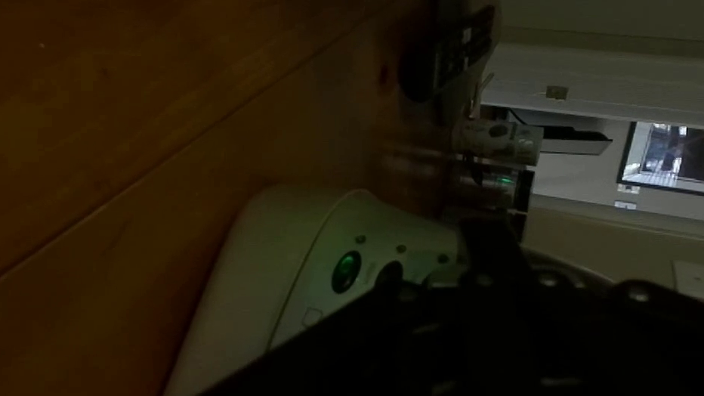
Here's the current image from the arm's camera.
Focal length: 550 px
Question: Camera-wise, the point at (x=87, y=325) or the point at (x=619, y=191), which is closer?
Answer: The point at (x=87, y=325), it seems.

Question: Distance of the point at (x=213, y=175) from the lens?
Answer: Depth: 8.5 in.

Question: How far is the point at (x=98, y=357) from me, looking through this camera?
Answer: 7.1 in, roughly.

Question: Between the point at (x=118, y=51) and the point at (x=680, y=93), how much farther out is the latter?
Answer: Roughly 51.5 in.

